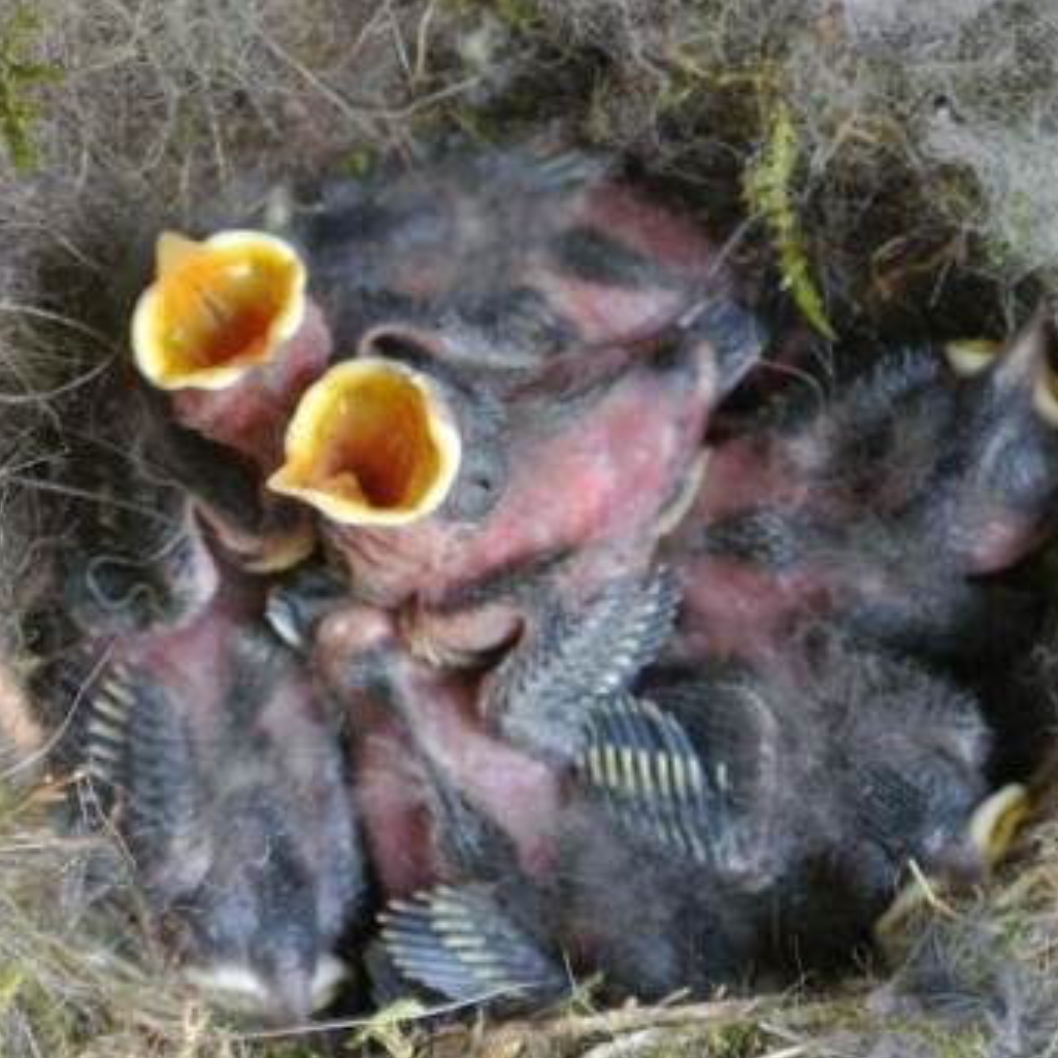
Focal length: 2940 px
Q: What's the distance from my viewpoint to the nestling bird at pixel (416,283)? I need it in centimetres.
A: 20.5
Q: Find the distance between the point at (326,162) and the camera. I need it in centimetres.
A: 21.1
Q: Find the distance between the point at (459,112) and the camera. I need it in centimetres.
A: 21.2
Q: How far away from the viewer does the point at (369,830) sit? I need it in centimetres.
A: 20.4
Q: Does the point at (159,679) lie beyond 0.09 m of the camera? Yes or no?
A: yes
